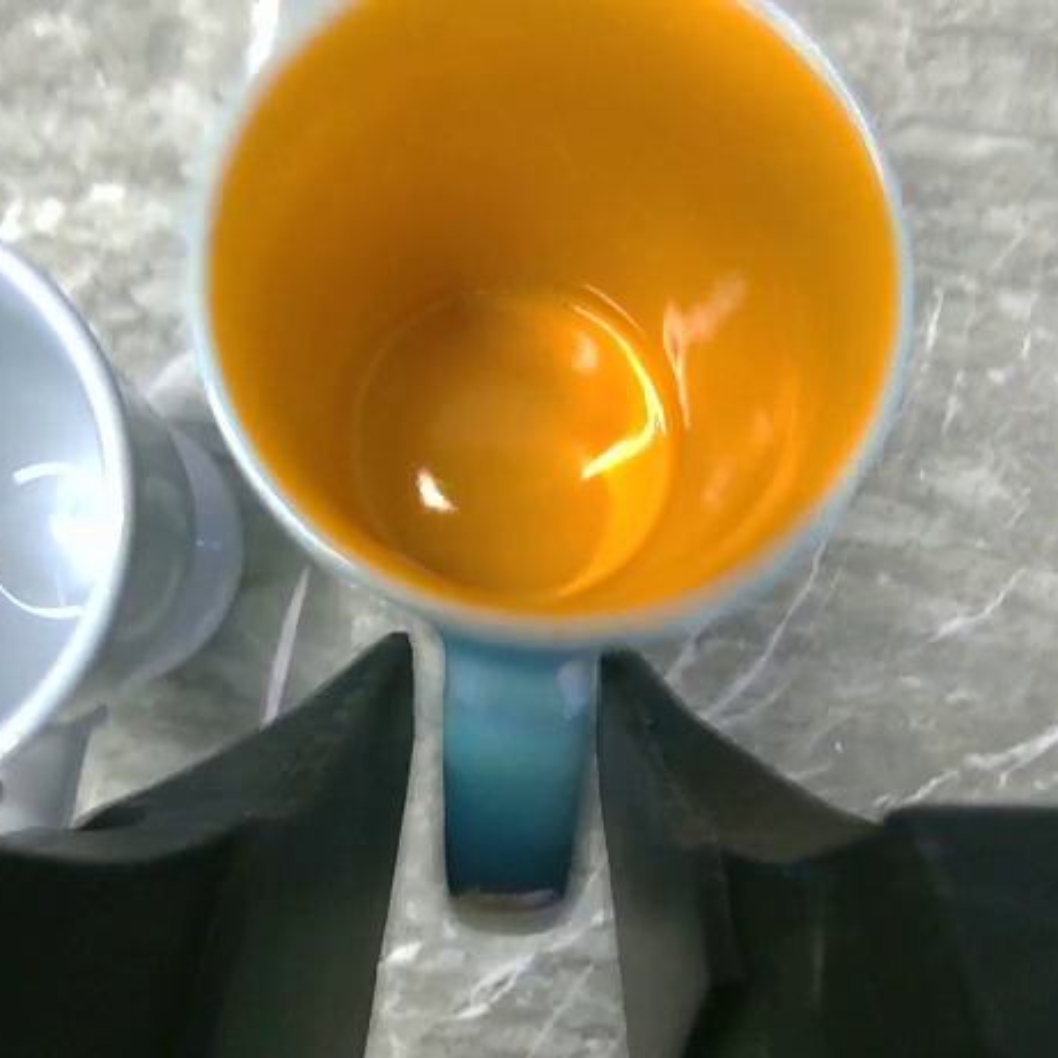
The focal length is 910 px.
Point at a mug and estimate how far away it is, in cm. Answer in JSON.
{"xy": [554, 285], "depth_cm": 15.3}
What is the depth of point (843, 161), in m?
0.107
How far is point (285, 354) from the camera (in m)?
0.120
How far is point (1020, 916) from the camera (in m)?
0.032
